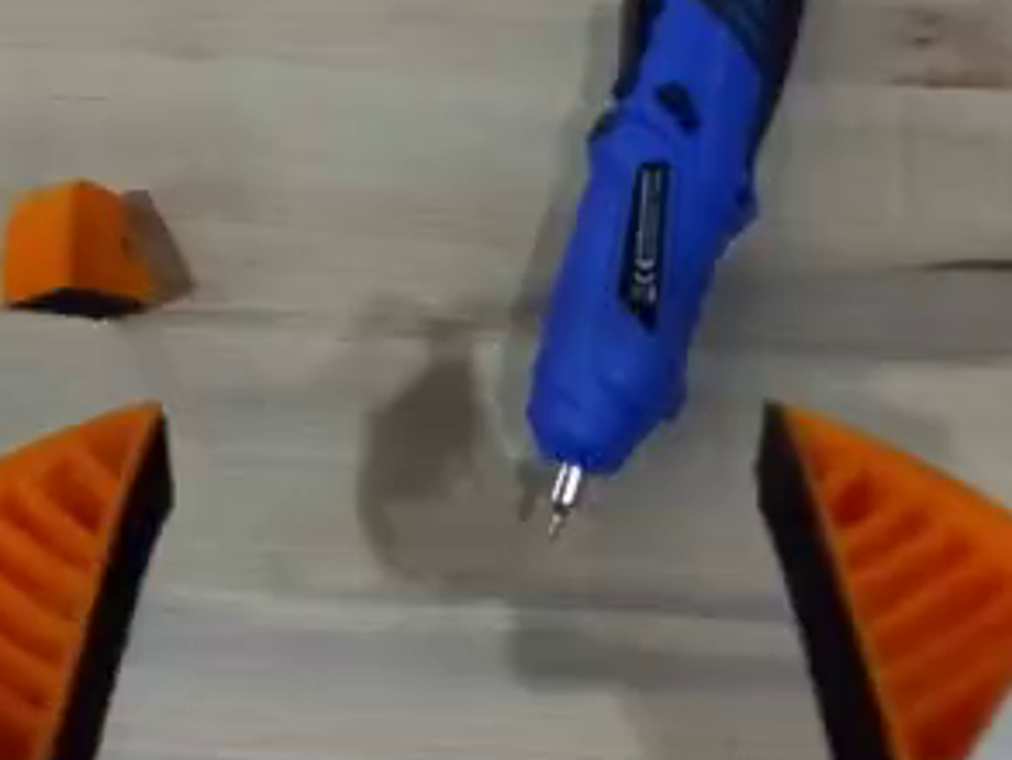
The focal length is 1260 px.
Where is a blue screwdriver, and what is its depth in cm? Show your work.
Location: (709, 22)
Edges: (592, 170), (753, 209)
Span in pixels = sqrt((753 - 592)^2 + (209 - 170)^2) = 166 px
True span: about 5.3 cm
Depth = focal length * true span / span in pixels = 1260 * 5.3 / 166 = 40.2 cm
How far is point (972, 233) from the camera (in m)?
0.42
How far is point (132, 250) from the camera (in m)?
0.41
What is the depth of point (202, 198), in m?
0.43
